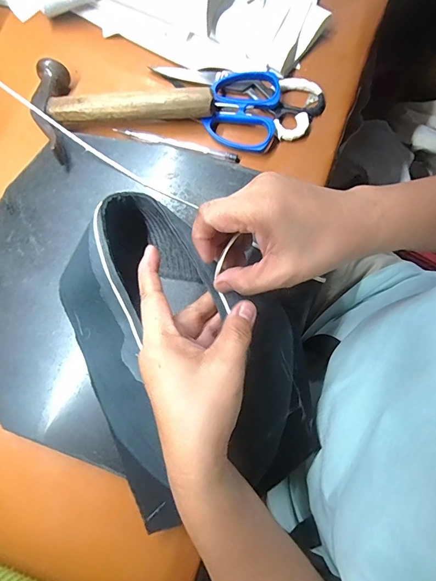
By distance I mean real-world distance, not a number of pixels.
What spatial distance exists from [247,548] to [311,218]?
0.722 ft

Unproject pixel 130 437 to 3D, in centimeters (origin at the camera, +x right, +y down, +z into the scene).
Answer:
(-7.9, 13.2, 31.9)

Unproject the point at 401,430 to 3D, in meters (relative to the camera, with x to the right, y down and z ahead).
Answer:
(0.127, 0.097, 0.245)

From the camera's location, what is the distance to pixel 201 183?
14.18 inches

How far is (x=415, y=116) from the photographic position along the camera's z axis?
0.702 m

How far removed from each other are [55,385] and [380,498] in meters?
0.282

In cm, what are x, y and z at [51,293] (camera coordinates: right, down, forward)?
(-16.3, 0.3, 34.7)

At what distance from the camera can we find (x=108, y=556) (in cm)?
33.8

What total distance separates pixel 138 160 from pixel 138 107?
0.051 m

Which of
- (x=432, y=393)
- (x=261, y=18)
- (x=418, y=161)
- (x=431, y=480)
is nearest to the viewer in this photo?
(x=431, y=480)

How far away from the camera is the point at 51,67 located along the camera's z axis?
37.6cm

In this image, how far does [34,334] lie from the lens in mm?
343

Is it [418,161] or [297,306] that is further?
[418,161]

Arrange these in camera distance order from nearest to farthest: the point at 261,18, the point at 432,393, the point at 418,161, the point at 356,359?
the point at 432,393
the point at 356,359
the point at 261,18
the point at 418,161

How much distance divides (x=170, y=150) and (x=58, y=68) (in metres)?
0.153

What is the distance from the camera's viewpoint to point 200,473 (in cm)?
21.8

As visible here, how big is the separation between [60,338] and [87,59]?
31.9 cm

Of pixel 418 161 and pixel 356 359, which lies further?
pixel 418 161

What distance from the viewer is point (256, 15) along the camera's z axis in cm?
37.8

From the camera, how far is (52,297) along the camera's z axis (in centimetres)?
34.6

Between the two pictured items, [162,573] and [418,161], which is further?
[418,161]

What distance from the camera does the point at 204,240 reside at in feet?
0.837

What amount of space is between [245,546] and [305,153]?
1.171 ft
